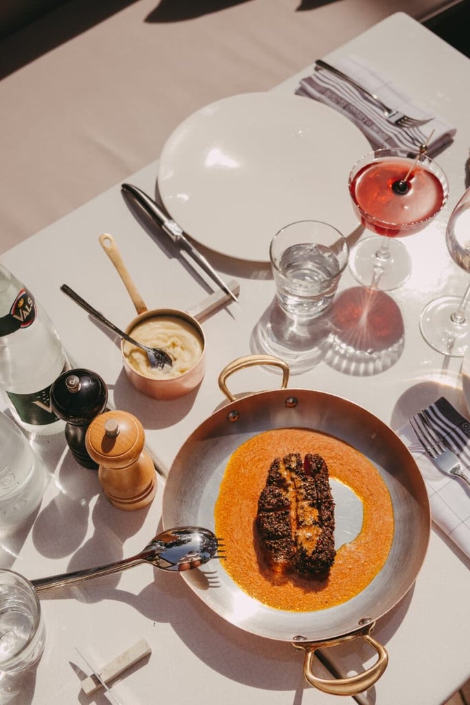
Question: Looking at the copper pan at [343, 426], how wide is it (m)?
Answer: 0.237

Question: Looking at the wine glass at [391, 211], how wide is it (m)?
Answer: 0.083

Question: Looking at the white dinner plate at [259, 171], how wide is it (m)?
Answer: 0.244

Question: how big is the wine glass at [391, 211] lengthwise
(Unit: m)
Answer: 0.145

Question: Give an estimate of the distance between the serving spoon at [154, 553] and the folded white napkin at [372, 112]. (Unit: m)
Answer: 0.596

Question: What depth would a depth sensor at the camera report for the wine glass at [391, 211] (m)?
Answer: 1.011

